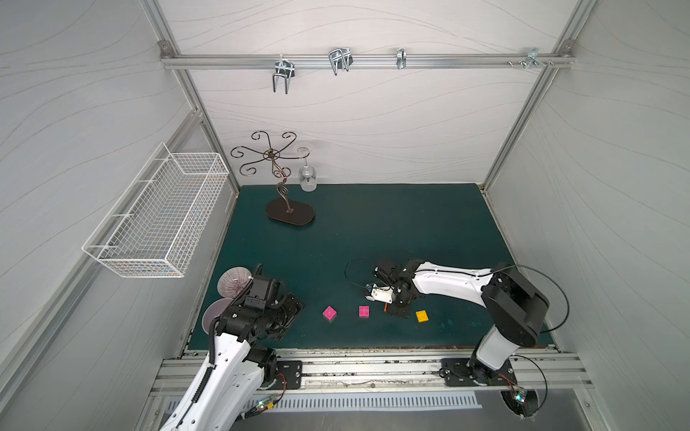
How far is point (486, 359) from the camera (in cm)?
62.8
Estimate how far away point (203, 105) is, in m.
0.948
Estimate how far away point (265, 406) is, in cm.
69.1
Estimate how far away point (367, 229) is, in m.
1.095
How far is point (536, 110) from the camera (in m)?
0.948
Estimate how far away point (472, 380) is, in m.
0.739
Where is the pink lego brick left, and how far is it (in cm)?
(330, 313), 82.5 cm
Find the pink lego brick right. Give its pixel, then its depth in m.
(363, 311), 0.853 m
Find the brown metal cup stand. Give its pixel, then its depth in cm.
(284, 210), 111.6 cm
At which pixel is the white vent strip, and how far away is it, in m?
(281, 402), 0.712 m
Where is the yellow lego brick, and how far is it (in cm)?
(422, 315), 85.6 cm
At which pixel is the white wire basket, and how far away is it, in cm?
(155, 229), 69.2 cm
